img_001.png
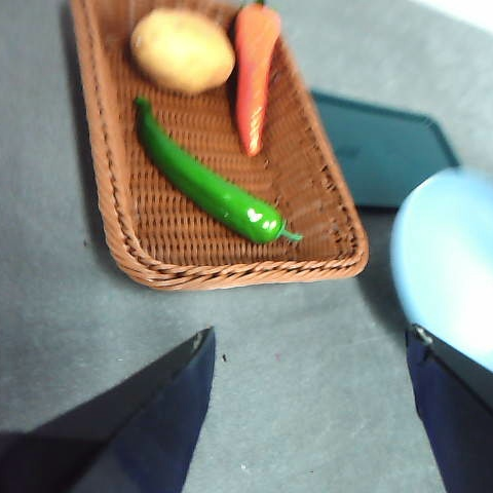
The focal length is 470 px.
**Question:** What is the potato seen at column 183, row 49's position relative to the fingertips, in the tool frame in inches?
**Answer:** Should be 4 inches to the left, 3 inches up and 11 inches forward.

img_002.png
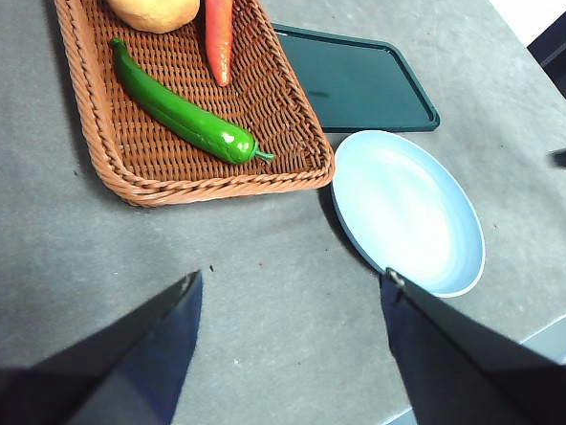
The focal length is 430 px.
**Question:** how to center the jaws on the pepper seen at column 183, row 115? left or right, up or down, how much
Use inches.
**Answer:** Just 3 inches to the left and 0 inches up.

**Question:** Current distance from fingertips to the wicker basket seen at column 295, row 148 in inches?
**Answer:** The gap is 10 inches.

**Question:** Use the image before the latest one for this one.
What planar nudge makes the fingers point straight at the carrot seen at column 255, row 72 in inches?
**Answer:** 2 inches to the left and 3 inches up in the end effector's frame.

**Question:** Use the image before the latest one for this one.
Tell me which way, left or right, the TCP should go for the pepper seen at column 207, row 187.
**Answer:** From what I can see, left.

